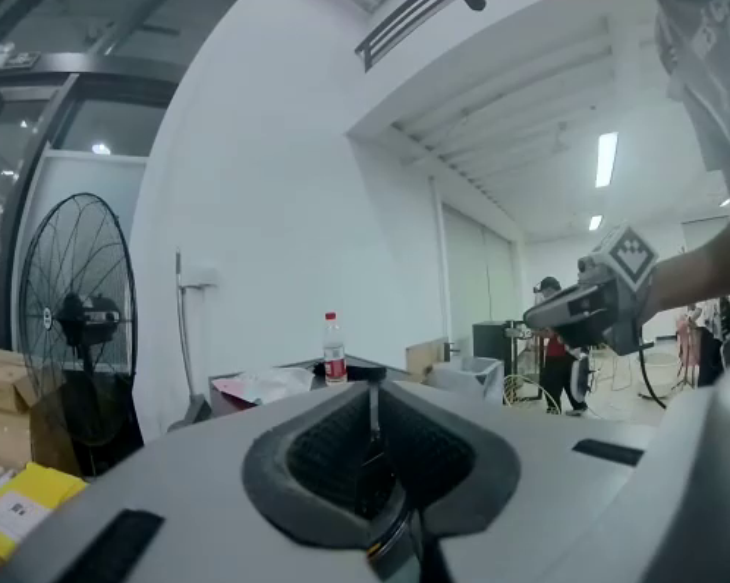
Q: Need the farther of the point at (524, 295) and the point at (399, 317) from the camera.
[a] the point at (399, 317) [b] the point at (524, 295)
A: [b] the point at (524, 295)
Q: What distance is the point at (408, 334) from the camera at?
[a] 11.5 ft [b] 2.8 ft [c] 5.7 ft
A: [c] 5.7 ft
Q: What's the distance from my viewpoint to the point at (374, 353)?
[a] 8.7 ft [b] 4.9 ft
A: [b] 4.9 ft
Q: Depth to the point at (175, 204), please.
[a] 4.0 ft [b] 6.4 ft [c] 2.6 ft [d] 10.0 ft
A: [c] 2.6 ft
